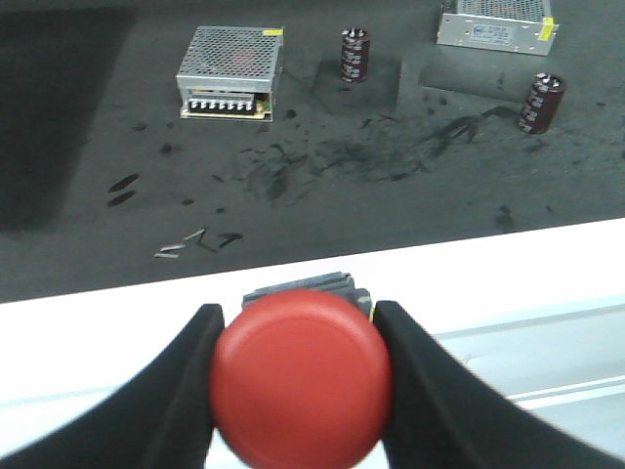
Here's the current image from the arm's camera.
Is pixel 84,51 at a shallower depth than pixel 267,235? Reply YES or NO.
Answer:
NO
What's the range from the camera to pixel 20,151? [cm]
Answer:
47.0 centimetres
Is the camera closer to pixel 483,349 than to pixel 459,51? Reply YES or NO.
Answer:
YES
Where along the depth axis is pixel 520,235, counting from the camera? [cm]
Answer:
36.8 centimetres
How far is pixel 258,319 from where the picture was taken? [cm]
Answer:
10.3 centimetres
